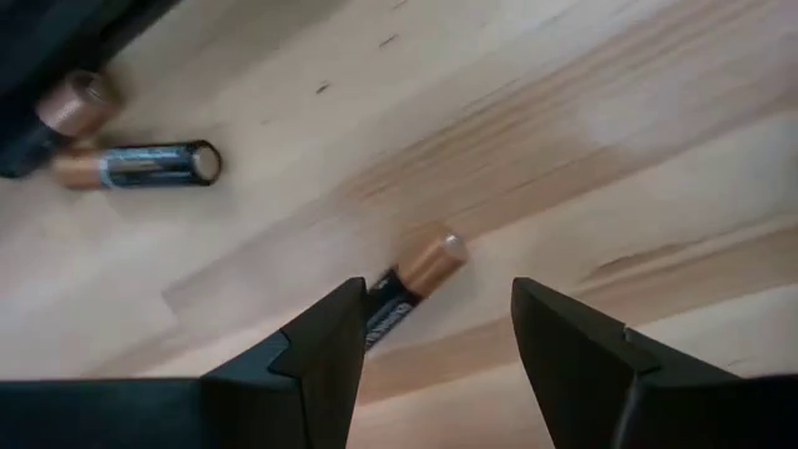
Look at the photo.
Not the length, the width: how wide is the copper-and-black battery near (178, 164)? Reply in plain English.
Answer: A gripper closing on the copper-and-black battery near (178, 164) needs an opening of about 0.5 inches.
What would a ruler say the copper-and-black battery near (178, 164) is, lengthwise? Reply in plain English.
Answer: Physically, the copper-and-black battery near (178, 164) is about 2.1 inches in length.
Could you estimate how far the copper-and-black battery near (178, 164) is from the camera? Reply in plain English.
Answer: In this image, the depth of the copper-and-black battery near (178, 164) is roughly 4.5 inches.
